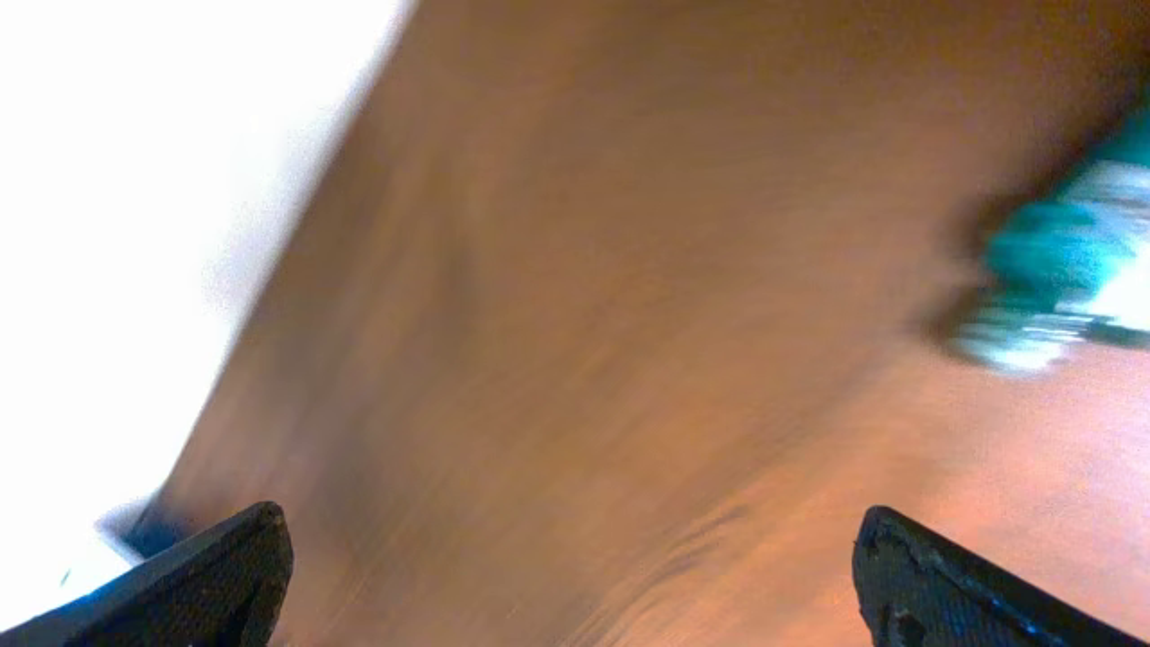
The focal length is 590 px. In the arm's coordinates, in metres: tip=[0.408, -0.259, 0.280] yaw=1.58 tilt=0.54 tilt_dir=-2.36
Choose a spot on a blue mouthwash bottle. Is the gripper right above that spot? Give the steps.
Blue mouthwash bottle: pixel (1068, 254)
Where the gripper would land: (753, 359)
Error right in the picture ≈ 0.143 m
Error up in the picture ≈ 0.059 m
Picture right, in the arm's axes = (cos(yaw), sin(yaw)) = (cos(1.58), sin(1.58)) = (-0.009, 1.000)
Picture up, in the arm's axes = (-sin(yaw), cos(yaw)) = (-1.000, -0.009)
Move = error right × picture right + error up × picture up = 0.143 × (-0.009, 1.000) + 0.059 × (-1.000, -0.009) = (-0.060, 0.142) m
New position = tip + move = (0.408, -0.259) + (-0.060, 0.142) = (0.348, -0.117) m
Length of the move = √((-0.060)² + 0.142²) = 0.154 m
Lined up (within 0.02 m)? 0.154 ≥ 0.02, so no
